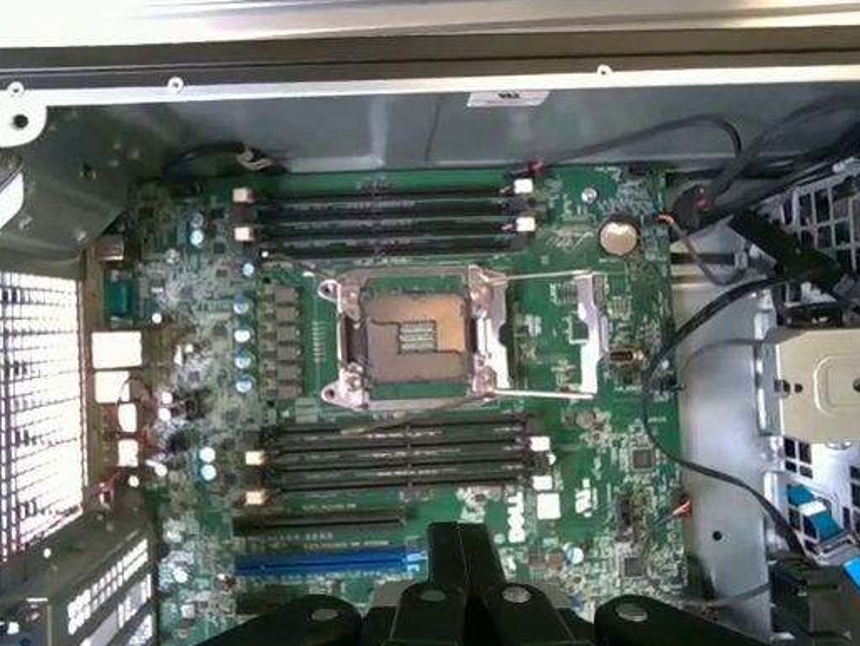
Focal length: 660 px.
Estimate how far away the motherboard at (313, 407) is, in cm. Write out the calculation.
Physical span: about 27.8 cm
Edge pixels: (116, 420), (639, 386)
Span in pixels = sqrt((639 - 116)^2 + (420 - 386)^2) = 524 px
Depth = focal length * physical span / span in pixels = 660 * 27.8 / 524 = 35.0 cm
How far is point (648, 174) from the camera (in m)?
0.363
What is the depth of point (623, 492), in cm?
35.7
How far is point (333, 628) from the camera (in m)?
0.099
